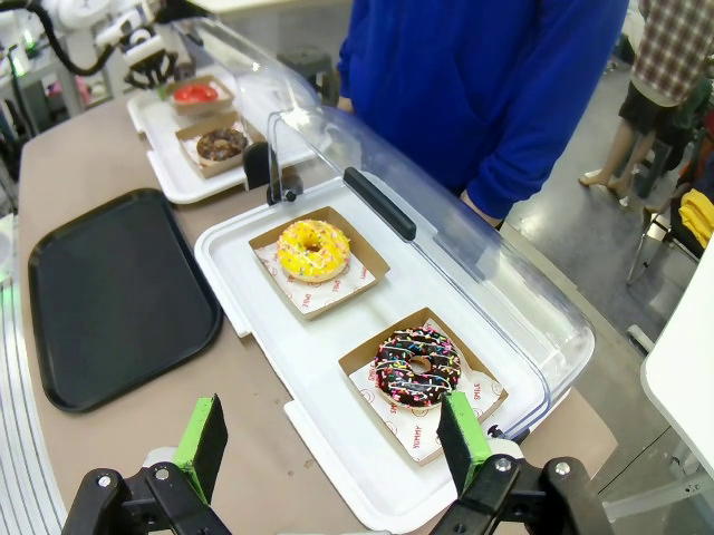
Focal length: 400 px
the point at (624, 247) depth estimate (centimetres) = 187.6
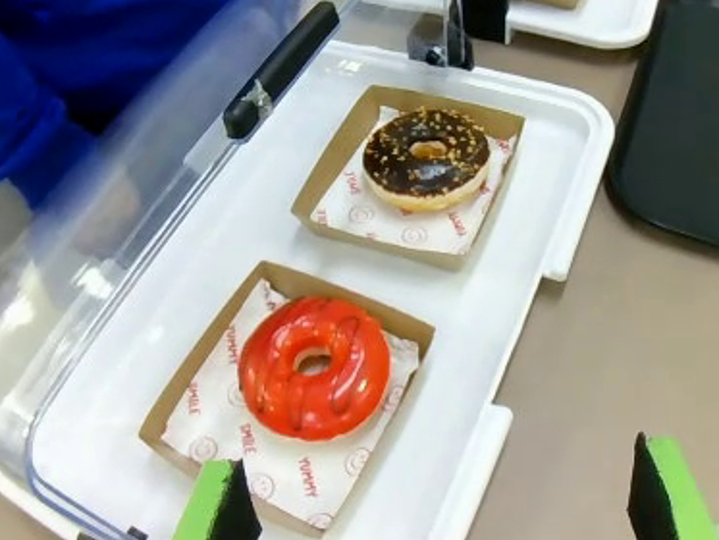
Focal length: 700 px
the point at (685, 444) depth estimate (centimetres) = 38.5
